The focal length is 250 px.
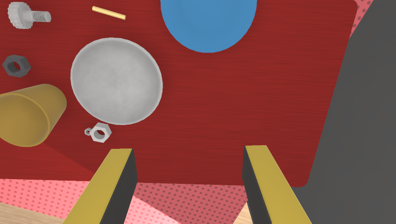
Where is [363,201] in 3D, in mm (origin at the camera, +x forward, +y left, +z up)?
(494, -325, -175)

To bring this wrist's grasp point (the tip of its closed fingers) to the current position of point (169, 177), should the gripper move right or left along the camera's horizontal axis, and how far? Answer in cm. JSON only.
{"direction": "left", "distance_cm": 5.8}

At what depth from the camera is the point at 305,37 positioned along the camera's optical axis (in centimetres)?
43.0

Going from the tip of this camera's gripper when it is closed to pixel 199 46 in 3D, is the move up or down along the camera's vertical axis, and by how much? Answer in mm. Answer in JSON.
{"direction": "up", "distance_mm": 132}

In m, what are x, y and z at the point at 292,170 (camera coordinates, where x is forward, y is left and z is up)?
(0.541, -0.202, -0.127)

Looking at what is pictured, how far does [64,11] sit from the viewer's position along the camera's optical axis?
40.2cm

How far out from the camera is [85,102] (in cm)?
42.0

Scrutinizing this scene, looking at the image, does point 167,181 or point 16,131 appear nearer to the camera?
point 16,131

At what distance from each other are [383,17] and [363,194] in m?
0.432

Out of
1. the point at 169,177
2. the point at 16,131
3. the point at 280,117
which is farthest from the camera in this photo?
the point at 169,177

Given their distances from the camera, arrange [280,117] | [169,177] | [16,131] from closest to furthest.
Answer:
[16,131]
[280,117]
[169,177]

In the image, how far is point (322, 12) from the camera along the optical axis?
415 mm

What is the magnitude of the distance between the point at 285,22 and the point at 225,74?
0.426 ft

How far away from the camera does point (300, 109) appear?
19.04 inches

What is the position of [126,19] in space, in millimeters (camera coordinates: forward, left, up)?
(409, 117, 152)

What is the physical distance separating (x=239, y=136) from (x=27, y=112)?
39.2cm

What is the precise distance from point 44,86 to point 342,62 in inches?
28.35

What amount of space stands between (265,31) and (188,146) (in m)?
0.260

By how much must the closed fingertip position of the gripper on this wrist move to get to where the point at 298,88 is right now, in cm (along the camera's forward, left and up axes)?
(35.6, -19.0, 6.6)

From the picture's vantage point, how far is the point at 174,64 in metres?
0.441

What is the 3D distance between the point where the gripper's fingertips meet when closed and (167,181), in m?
0.453

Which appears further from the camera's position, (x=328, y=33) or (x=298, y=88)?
(x=298, y=88)

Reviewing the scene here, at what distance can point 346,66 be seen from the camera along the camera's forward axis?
67.5cm

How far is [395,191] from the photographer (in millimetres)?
442

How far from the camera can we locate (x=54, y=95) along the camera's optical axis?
16.75 inches

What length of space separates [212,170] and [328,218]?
28.2 cm

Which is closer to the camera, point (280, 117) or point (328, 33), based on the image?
point (328, 33)
